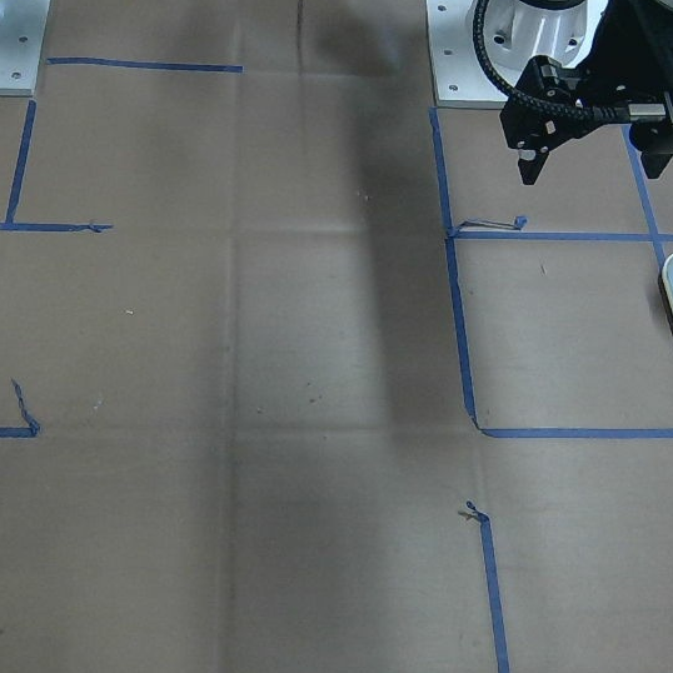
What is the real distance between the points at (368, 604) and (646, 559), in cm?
26.4
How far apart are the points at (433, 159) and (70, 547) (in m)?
0.59
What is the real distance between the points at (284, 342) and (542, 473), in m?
0.29
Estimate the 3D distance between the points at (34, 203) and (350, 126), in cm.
38.1
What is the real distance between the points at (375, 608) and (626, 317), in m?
0.42
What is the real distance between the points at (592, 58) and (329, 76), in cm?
60.0
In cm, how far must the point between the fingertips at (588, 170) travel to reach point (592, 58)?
11.5
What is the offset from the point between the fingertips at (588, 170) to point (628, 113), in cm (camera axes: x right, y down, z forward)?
-3.7, -0.3, -17.5
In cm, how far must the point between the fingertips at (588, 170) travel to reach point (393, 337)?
33.5
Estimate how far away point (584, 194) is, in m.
1.03
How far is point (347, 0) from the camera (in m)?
1.13
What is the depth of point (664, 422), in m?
0.88
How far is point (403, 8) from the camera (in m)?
1.15
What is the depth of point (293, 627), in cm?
76.5
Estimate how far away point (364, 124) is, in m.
1.06
